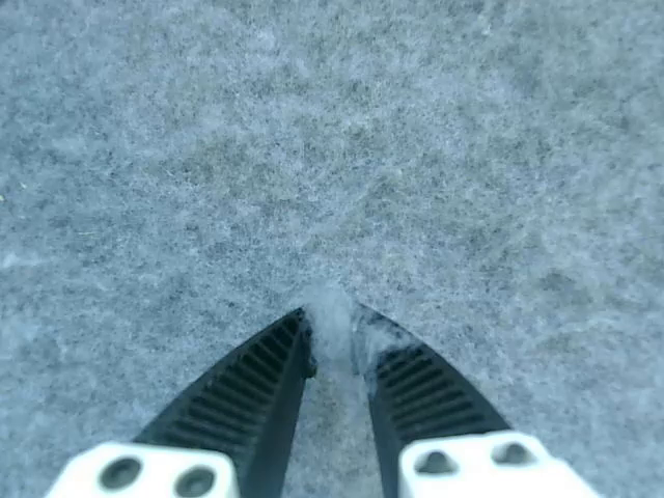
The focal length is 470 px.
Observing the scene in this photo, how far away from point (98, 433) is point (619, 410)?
0.472ft

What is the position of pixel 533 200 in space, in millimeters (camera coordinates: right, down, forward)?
(56, -13, 130)

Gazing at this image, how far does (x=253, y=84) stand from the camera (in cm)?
13.9

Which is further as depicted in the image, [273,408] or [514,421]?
[514,421]

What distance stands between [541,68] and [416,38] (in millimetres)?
36

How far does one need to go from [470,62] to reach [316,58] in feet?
0.14

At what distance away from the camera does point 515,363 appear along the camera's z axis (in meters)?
0.13

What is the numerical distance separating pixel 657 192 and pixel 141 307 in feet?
0.48

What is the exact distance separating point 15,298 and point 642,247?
18.0 centimetres

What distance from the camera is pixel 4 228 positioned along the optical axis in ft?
0.47

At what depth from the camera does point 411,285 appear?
13.1 cm

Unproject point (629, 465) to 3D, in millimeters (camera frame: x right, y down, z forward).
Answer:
(78, 57, 123)

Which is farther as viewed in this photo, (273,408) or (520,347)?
(520,347)

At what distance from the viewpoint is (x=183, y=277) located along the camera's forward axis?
136 millimetres

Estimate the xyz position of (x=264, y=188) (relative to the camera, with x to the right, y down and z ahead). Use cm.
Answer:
(-2.0, -1.7, 13.7)

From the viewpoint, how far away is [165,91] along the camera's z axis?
0.14 metres

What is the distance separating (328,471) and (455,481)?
0.217 ft

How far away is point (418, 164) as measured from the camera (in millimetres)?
133

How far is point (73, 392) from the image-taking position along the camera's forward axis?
0.14m

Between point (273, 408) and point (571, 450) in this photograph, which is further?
point (571, 450)

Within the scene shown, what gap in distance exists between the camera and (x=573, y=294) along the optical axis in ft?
0.42
